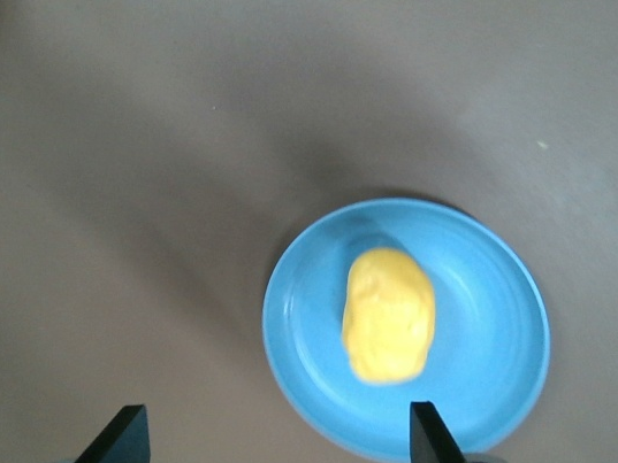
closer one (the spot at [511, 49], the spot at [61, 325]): the spot at [511, 49]
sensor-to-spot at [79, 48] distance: 36 centimetres
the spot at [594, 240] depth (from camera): 27 centimetres
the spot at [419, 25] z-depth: 28 centimetres
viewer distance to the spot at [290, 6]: 31 centimetres
